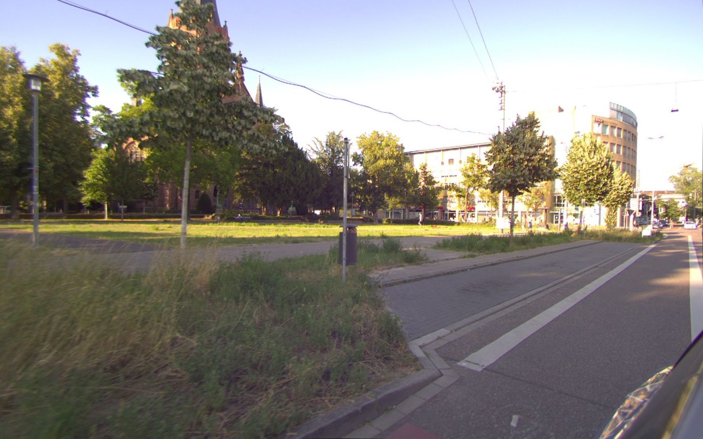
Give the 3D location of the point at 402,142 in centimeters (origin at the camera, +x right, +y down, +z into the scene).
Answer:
(902, -1139, 5936)

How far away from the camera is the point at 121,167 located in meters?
35.5

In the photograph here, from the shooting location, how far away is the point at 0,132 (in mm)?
26715

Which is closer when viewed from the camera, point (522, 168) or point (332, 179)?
point (522, 168)

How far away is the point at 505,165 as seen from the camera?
17843 millimetres

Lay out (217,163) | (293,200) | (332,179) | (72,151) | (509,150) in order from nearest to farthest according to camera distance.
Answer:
(509,150) → (72,151) → (217,163) → (293,200) → (332,179)

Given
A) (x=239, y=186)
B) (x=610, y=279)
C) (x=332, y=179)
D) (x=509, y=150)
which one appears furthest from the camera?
(x=332, y=179)

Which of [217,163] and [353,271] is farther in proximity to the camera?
[217,163]

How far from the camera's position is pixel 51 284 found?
14.4ft

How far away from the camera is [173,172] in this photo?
3579cm

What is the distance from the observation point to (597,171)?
2633 centimetres

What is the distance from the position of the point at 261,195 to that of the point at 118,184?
53.8 ft

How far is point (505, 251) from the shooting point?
14.6 m

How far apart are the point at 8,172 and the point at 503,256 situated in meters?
34.1

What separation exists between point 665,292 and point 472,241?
23.8 ft

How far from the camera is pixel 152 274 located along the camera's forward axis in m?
5.49

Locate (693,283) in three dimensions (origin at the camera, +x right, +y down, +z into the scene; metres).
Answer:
(8.24, 1.56, 8.65)

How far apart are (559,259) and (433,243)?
17.1 ft

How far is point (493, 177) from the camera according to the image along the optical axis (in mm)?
17599

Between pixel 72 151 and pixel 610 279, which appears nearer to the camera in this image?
pixel 610 279

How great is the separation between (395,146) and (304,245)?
45470mm

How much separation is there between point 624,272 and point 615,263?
8.96ft

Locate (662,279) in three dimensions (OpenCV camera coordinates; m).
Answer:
(8.02, 1.57, 9.25)
